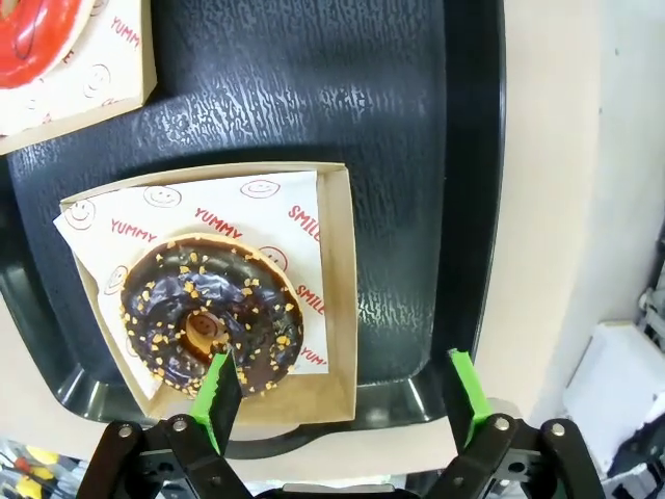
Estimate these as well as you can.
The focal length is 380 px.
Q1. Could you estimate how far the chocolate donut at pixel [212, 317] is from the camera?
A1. 153 millimeters

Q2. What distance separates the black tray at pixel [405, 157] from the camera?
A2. 174 millimeters

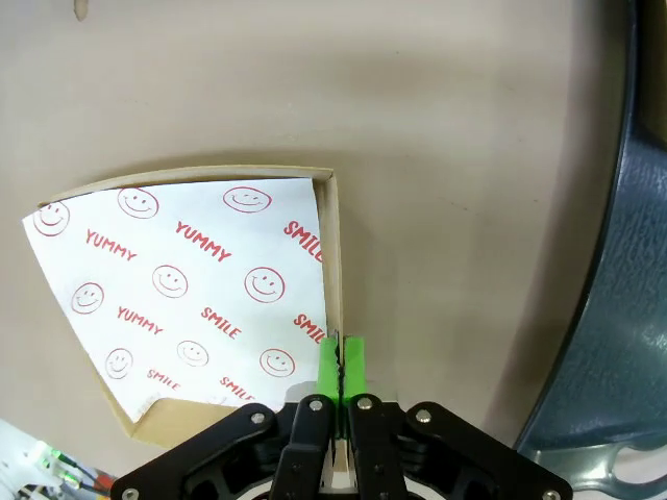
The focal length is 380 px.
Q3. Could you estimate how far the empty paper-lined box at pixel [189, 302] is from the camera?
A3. 155 millimeters

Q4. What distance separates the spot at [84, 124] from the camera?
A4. 142 millimeters

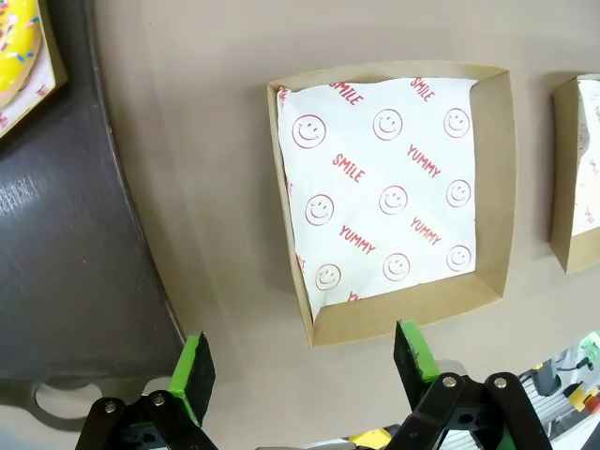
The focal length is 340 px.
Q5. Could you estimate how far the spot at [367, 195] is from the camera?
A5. 191 millimeters

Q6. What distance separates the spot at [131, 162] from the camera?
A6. 170 millimeters

